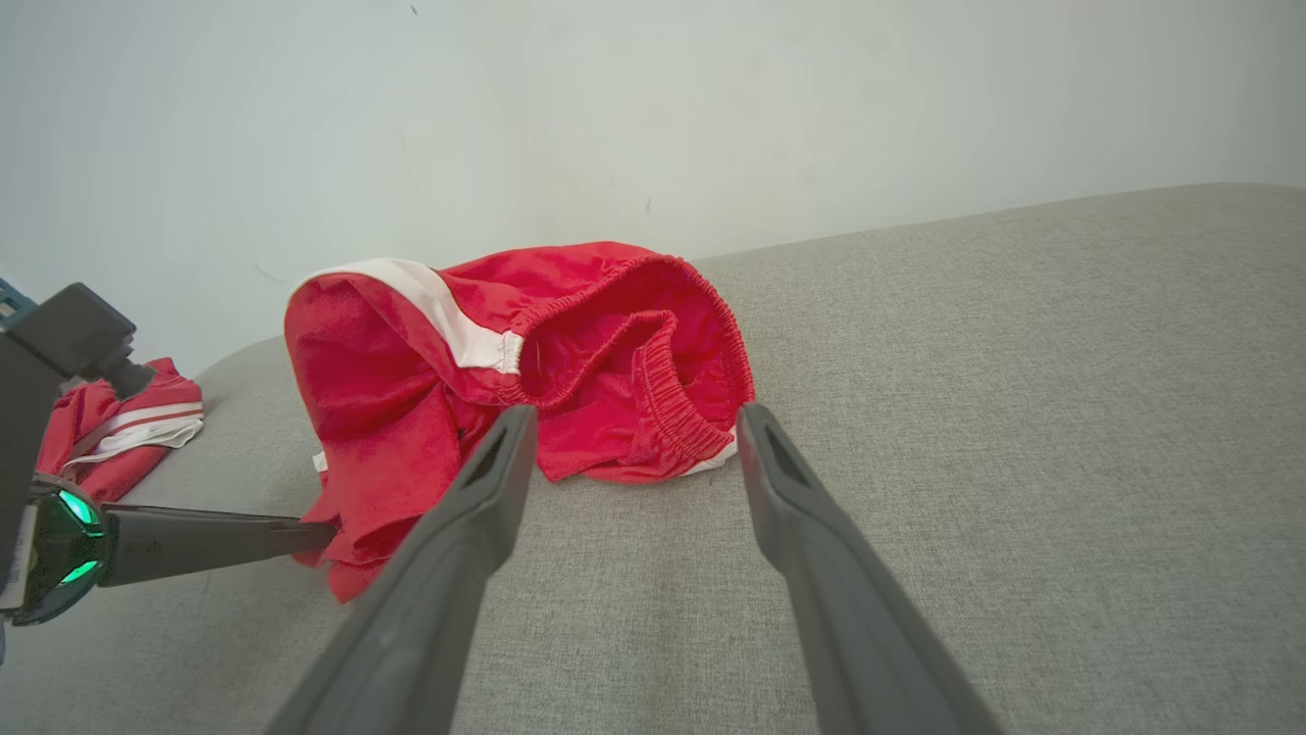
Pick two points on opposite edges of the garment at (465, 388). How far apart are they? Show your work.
Actual span ≈ 20.5 cm
Edges: (319, 442), (718, 296)
Span in the image = sqrt((718 - 319)^2 + (442 - 296)^2) = 425 px
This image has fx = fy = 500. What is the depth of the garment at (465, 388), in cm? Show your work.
Distance from the camera = focal length * actual span / span in the image = 500 * 20.5 / 425 = 24.1 cm
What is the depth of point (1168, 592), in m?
0.150
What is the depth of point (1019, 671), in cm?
14.6
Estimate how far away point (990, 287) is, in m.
0.288
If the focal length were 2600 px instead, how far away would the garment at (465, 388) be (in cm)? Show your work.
Distance from the camera = focal length * actual span / span in the image = 2600 * 20.5 / 425 = 125.4 cm
